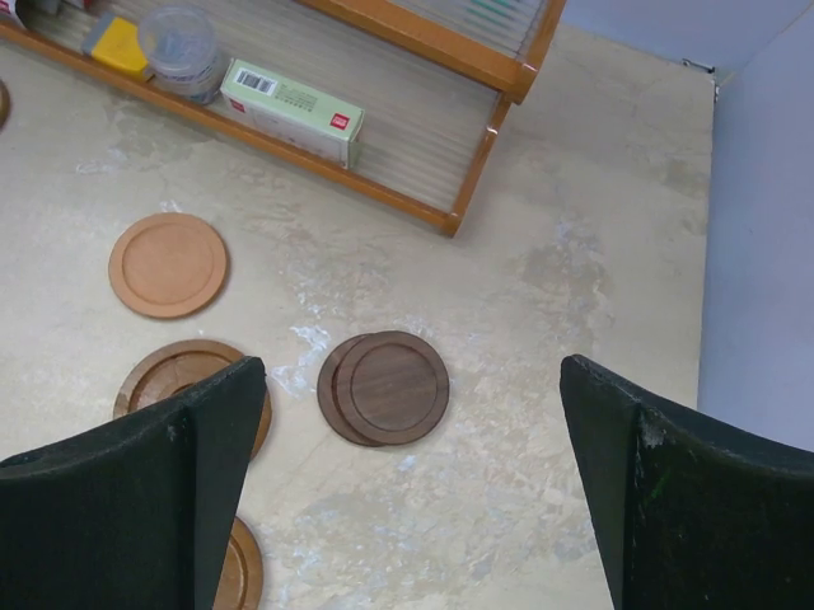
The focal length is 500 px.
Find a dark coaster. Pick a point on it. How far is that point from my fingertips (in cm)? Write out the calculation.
Where the fingertips would meet: at (411, 364), depth ≈ 15.0 cm
Dark coaster: at (391, 388), depth ≈ 39.5 cm
Ahead = object depth - fingertip depth = 39.5 - 15.0 = 24.5 cm
Right of the fingertips ≈ -1.8 cm
Down from the fingertips ≈ 4.5 cm
Straight-line distance = √(ahead² + right² + down²) = √(24.5² + (-1.8)² + 4.5²) = 25.0 cm
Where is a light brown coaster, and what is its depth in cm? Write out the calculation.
Pixel: (168, 266)
Opposite edges: (110, 265), (227, 265)
Size in pixels = 227 - 110 = 117 px
Physical size ≈ 8.9 cm
Depth = focal length · physical size / size in pixels = 500 · 8.9 / 117 = 38.0 cm
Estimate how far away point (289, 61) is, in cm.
47.4
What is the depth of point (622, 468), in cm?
10.6
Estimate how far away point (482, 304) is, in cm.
44.2
